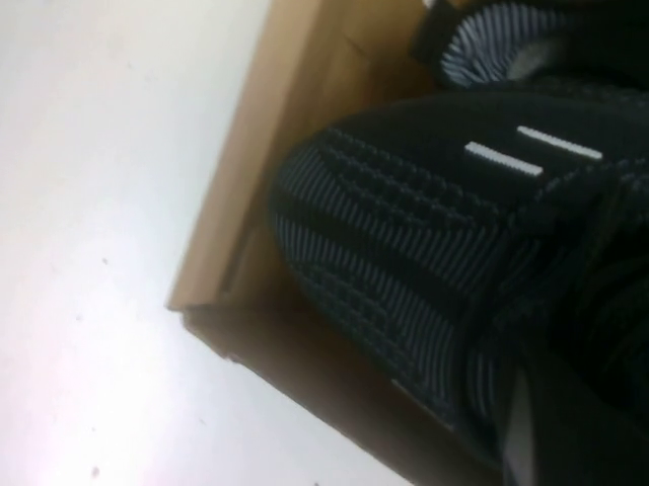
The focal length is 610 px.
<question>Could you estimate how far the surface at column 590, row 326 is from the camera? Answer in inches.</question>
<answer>4.2 inches</answer>
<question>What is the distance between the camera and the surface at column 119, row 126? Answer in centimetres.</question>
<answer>50.9 centimetres</answer>
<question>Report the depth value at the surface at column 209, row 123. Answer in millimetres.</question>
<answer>443 millimetres</answer>
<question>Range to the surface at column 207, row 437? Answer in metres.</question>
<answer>0.398 metres</answer>
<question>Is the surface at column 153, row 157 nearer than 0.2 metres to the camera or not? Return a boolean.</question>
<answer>false</answer>
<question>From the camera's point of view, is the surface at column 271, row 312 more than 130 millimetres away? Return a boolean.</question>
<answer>true</answer>
